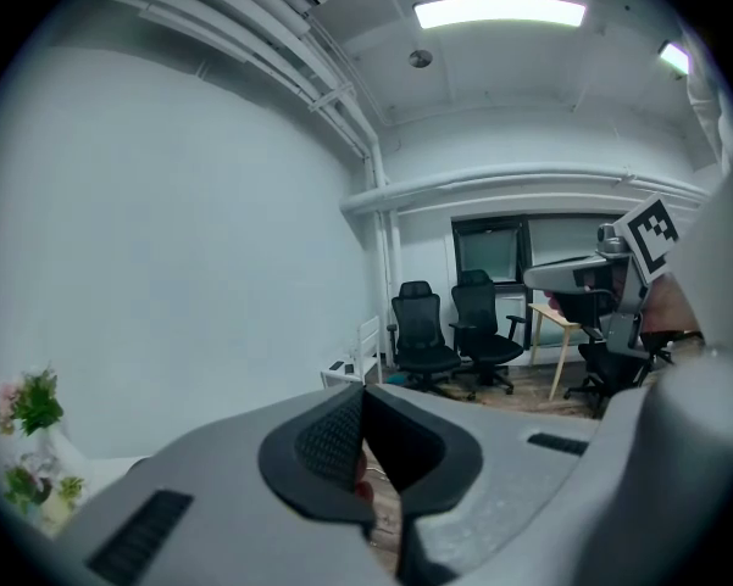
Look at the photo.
the spot at [334, 150] z distance from camera - 1.93m
real distance the spot at [504, 280] to the white chair seen at [360, 352] - 2.25m
Euclidean distance the spot at [389, 160] to the spot at [334, 150] - 0.71m
depth at the white chair seen at [360, 352] - 1.34m
farther from viewpoint the spot at [239, 144] vs the spot at [387, 141] - the spot at [387, 141]
Distance (the spot at [357, 299], the spot at [239, 144]) - 1.91m
measured depth of the spot at [504, 280] - 2.22m
